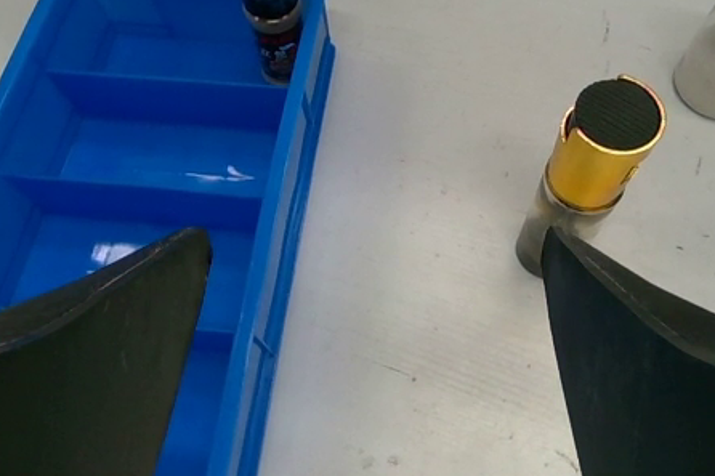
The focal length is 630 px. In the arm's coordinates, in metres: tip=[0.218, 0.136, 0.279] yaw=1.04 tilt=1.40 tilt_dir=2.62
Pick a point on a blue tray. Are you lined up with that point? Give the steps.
Blue tray: pixel (96, 183)
Spot straight below the gripper: (403, 418)
Offset right in the image ~ -0.192 m
Offset up in the image ~ 0.130 m
Image right, in the arm's axes = (cos(yaw), sin(yaw)) = (cos(1.04), sin(1.04)) = (0.506, 0.862)
Image up, in the arm's axes = (-sin(yaw), cos(yaw)) = (-0.862, 0.506)
Move = offset right * image right + offset up * image up = -0.192 * (0.506, 0.862) + 0.130 * (-0.862, 0.506) = (-0.209, -0.100) m
Goal = tip + move = (0.218, 0.136) + (-0.209, -0.100) = (0.009, 0.036) m
Distance to move = sqrt((-0.209)**2 + (-0.100)**2) = 0.232 m
Lined up (within 0.02 m)? 0.232 >= 0.02, so no
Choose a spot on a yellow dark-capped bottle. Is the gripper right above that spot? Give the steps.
Yellow dark-capped bottle: pixel (600, 173)
Spot straight below the gripper: (403, 418)
Offset right in the image ~ 0.094 m
Offset up in the image ~ 0.084 m
Image right, in the arm's axes = (cos(yaw), sin(yaw)) = (cos(1.04), sin(1.04)) = (0.506, 0.862)
Image up, in the arm's axes = (-sin(yaw), cos(yaw)) = (-0.862, 0.506)
Move = offset right * image right + offset up * image up = 0.094 * (0.506, 0.862) + 0.084 * (-0.862, 0.506) = (-0.025, 0.124) m
Goal = tip + move = (0.218, 0.136) + (-0.025, 0.124) = (0.193, 0.260) m
Distance to move = sqrt((-0.025)**2 + 0.124**2) = 0.126 m
Lined up (within 0.02 m)? 0.126 >= 0.02, so no
